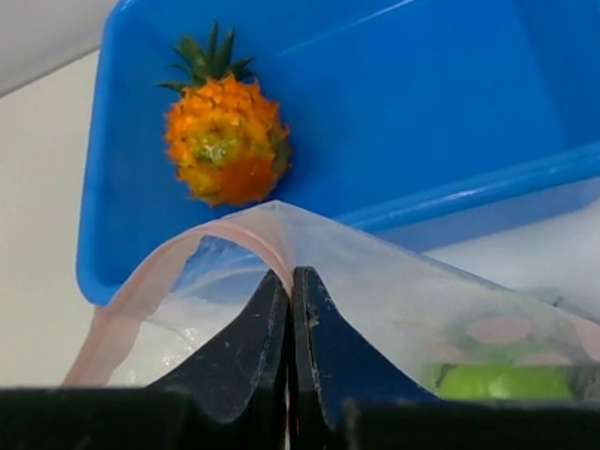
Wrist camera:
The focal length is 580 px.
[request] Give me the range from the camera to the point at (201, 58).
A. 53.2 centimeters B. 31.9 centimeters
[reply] A
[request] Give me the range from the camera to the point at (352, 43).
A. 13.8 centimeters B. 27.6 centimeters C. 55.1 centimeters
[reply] C
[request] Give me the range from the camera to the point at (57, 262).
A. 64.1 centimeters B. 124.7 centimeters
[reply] A
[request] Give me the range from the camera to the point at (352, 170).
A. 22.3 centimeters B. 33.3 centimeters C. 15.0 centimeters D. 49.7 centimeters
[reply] D
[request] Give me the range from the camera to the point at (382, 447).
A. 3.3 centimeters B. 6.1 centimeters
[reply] A
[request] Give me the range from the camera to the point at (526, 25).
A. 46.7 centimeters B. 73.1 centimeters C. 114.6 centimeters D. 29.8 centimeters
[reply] A
